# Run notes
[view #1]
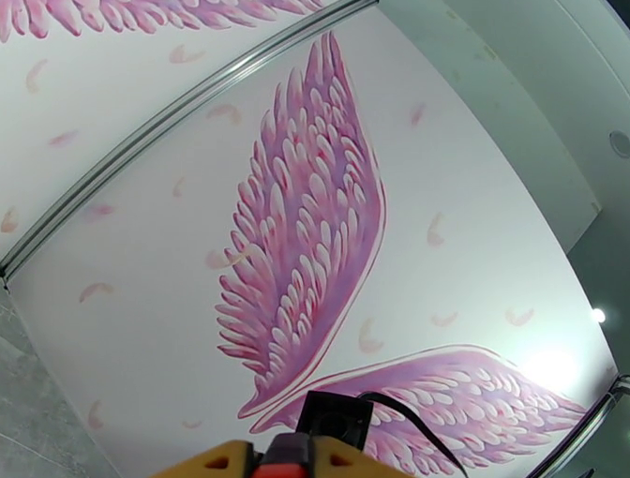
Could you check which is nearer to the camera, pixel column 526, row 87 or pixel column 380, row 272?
Pixel column 380, row 272.

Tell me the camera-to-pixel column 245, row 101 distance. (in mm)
About 695 mm.

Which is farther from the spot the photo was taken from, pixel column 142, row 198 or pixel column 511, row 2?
Pixel column 511, row 2.

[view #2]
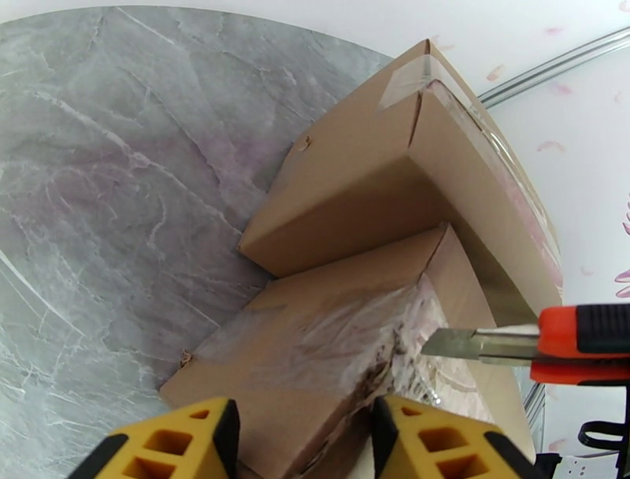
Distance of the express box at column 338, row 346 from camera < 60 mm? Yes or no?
No.

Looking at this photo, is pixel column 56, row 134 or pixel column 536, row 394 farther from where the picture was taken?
Pixel column 536, row 394.

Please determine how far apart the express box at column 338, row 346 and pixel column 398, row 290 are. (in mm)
About 31 mm.

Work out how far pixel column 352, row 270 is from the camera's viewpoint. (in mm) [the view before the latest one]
About 679 mm.

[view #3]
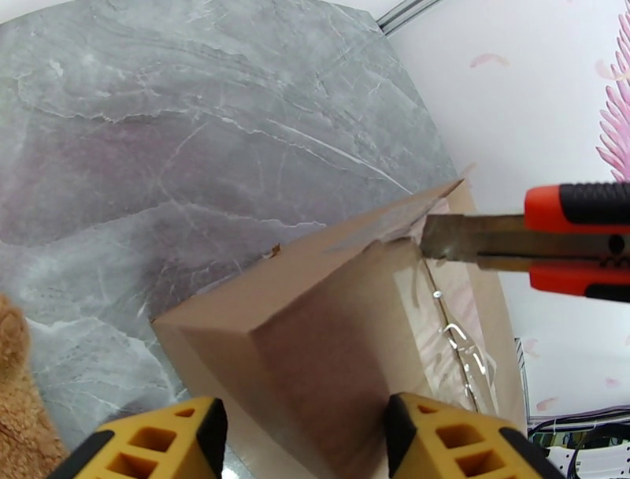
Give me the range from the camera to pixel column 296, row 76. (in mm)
About 333 mm.

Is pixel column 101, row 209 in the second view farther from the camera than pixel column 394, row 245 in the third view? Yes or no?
Yes.

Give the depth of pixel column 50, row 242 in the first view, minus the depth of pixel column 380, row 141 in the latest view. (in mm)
238 mm.

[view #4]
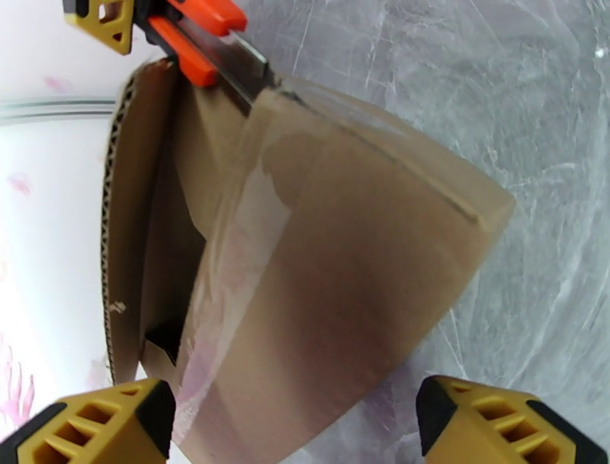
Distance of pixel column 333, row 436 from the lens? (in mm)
About 317 mm.

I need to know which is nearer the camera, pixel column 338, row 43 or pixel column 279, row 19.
Pixel column 338, row 43.

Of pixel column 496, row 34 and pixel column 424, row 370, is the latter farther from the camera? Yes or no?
Yes.

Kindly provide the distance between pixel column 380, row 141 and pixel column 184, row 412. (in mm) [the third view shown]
About 389 mm.

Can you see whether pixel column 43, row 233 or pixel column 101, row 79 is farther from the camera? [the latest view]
Pixel column 101, row 79.

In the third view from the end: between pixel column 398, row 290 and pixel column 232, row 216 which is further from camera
Pixel column 232, row 216.

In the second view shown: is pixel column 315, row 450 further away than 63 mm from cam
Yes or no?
Yes.

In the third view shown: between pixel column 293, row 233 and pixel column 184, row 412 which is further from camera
Pixel column 293, row 233.

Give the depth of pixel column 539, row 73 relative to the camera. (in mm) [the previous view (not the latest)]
About 401 mm.

